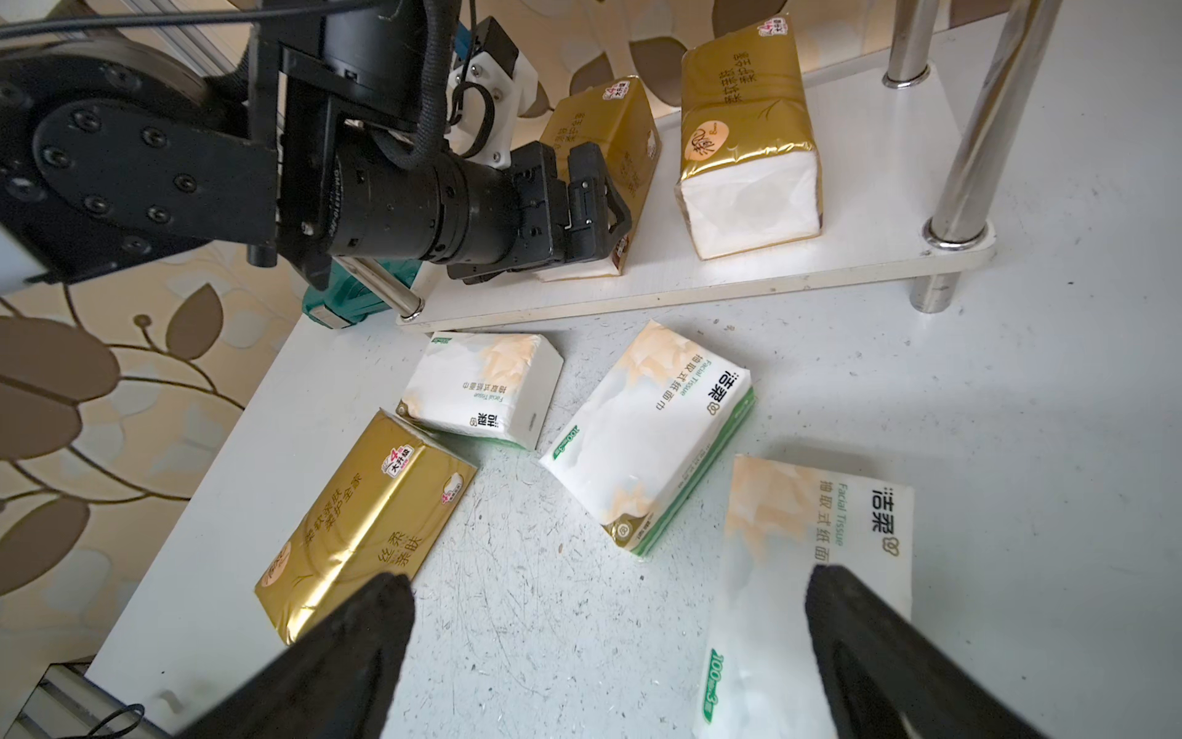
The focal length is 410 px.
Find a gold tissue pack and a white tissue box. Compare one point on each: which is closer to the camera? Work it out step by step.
Gold tissue pack: pixel (371, 527), depth ≈ 31.6 cm
White tissue box: pixel (642, 440), depth ≈ 28.0 cm
Compare the depths: 28.0 < 31.6
Answer: white tissue box
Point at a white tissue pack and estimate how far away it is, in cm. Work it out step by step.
Pixel: (482, 383)
Edges: (469, 435), (491, 334)
Size in pixels = √((491 - 469)² + (435 - 334)²) = 103 px
True size ≈ 8.9 cm
Depth = focal length × true size / size in pixels = 410 × 8.9 / 103 = 35.4 cm
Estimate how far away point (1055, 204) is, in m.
0.305
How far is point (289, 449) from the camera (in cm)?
52.3
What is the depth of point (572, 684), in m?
0.275
